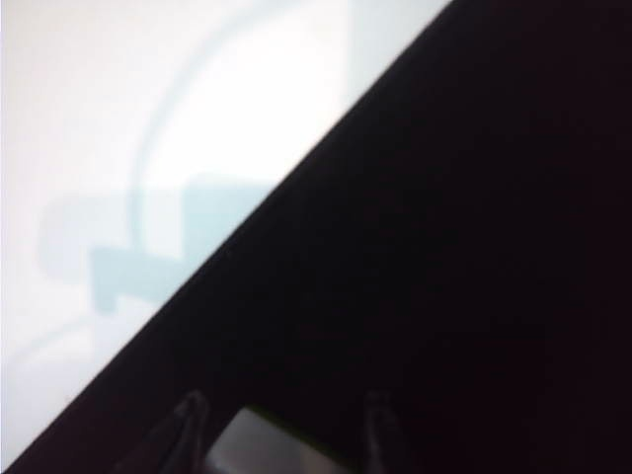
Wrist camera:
depth of pixel (312, 317): 103 millimeters.
pixel (614, 270) camera distance: 82 millimeters.
Euclidean distance pixel (128, 152) to pixel (447, 150): 76 millimeters.
camera-to-pixel (32, 129) distance: 119 millimeters.
camera proximity pixel (568, 230) vs pixel (128, 152): Pixel (568, 230).
depth to pixel (447, 150): 87 millimeters.
